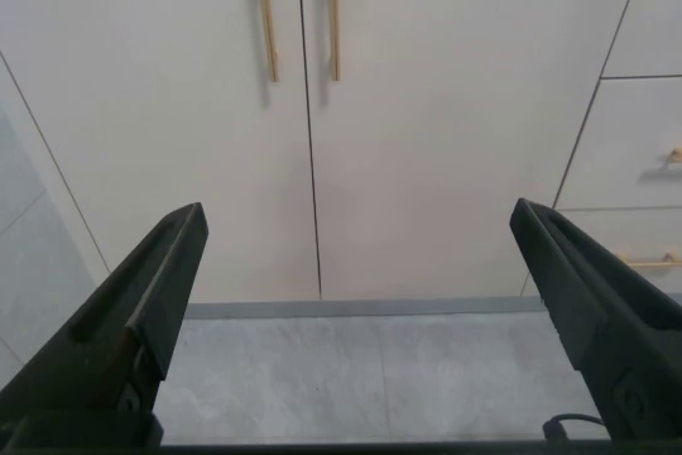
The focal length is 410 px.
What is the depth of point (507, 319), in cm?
92.7
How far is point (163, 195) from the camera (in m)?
0.672
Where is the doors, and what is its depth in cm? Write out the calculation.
Pixel: (432, 127)
Endpoints: (313, 149), (570, 149)
Apparent span = 570 - 313 = 257 px
Real span ≈ 40.3 cm
Depth = focal length × real span / apparent span = 410 × 40.3 / 257 = 64.3 cm
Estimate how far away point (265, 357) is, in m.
0.879
